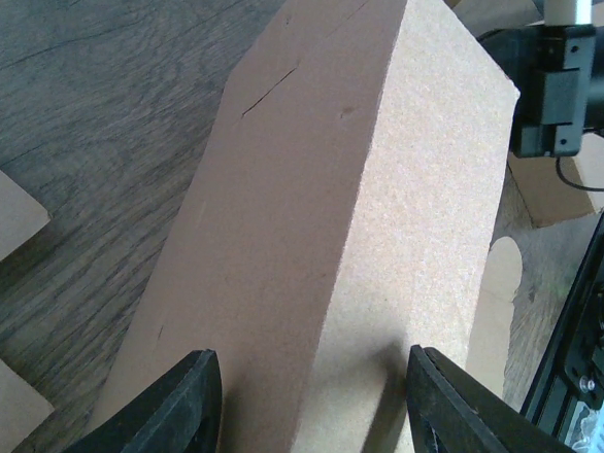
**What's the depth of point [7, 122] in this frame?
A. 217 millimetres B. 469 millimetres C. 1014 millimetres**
A

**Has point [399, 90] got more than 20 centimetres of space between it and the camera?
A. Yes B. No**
B

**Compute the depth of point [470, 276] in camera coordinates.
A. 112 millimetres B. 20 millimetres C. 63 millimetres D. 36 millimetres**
A

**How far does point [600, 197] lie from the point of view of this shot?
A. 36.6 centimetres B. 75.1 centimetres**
A

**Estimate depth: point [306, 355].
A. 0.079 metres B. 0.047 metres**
A

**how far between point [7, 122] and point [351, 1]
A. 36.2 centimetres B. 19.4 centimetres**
B

